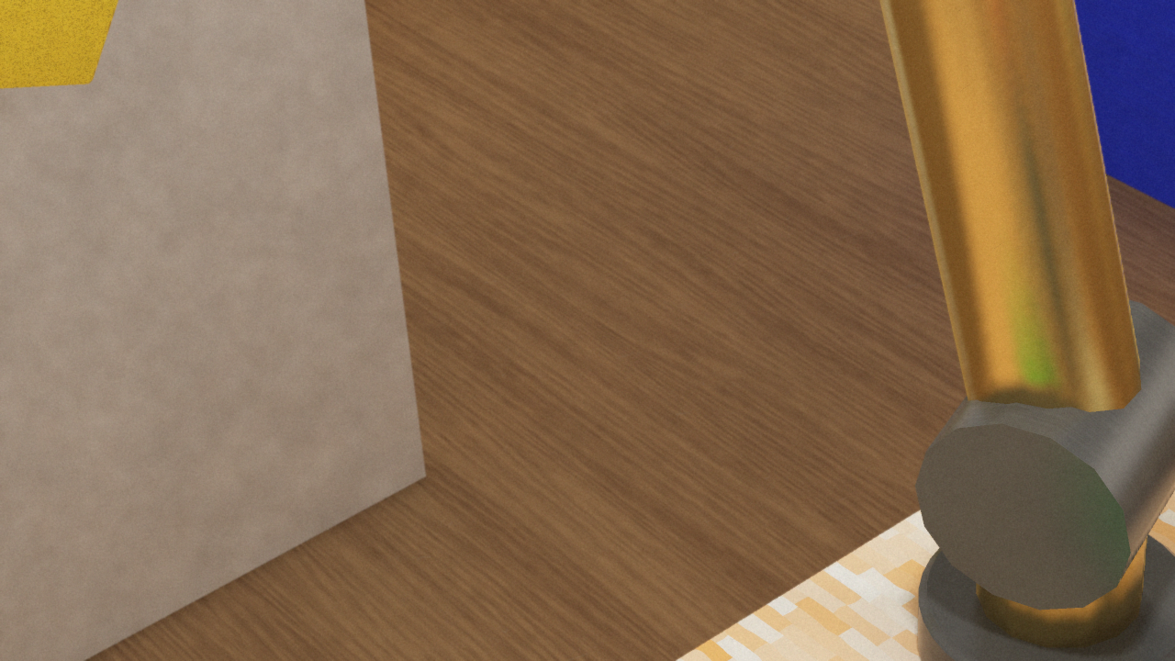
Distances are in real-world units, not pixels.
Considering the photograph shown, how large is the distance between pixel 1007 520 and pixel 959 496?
2.3cm

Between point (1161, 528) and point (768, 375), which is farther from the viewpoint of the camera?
point (768, 375)

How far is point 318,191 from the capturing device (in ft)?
8.21

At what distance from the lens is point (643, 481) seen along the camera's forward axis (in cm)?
275.0

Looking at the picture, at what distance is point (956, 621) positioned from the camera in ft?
3.94

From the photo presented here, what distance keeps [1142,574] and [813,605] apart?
0.546 feet

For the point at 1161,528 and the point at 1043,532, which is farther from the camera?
the point at 1161,528

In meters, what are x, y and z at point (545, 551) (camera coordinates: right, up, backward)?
(-0.043, -0.227, -2.669)

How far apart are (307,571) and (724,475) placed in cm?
45.2

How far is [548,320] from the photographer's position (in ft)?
9.84

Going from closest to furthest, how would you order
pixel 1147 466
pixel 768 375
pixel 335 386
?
pixel 1147 466 < pixel 335 386 < pixel 768 375

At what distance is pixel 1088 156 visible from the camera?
1067 mm

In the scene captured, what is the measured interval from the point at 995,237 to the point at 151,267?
4.790 ft

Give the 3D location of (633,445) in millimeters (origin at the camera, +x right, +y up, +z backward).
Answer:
(50, -124, -2801)

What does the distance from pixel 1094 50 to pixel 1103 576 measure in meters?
2.06

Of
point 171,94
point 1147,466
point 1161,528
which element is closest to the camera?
point 1147,466

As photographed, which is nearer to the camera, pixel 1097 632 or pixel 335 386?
pixel 1097 632

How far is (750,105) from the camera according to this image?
3358 millimetres

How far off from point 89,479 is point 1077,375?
5.057ft

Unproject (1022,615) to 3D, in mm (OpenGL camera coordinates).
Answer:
(198, -130, -1179)

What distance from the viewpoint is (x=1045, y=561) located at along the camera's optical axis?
3.712 ft

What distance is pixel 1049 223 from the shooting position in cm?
106.5

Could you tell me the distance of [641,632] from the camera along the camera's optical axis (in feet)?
8.40
